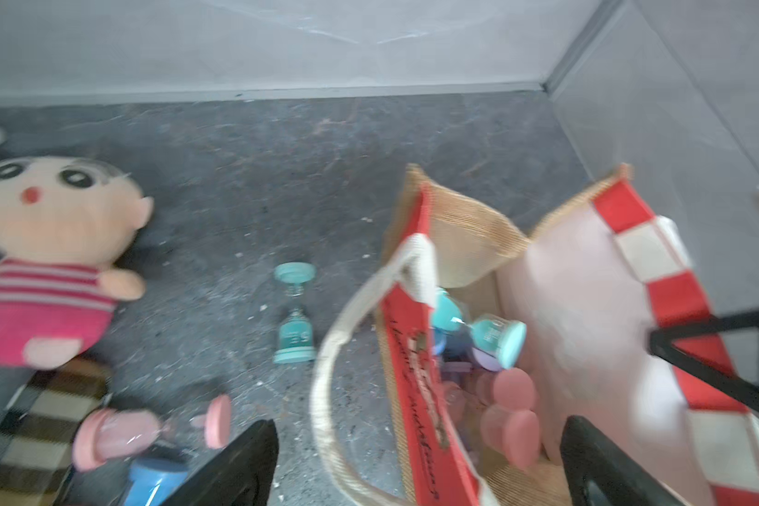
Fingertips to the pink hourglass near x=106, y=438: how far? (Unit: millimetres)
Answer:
323 millimeters.
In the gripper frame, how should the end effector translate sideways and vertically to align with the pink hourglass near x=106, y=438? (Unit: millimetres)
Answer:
Left by 264 millimeters, down by 151 millimeters.
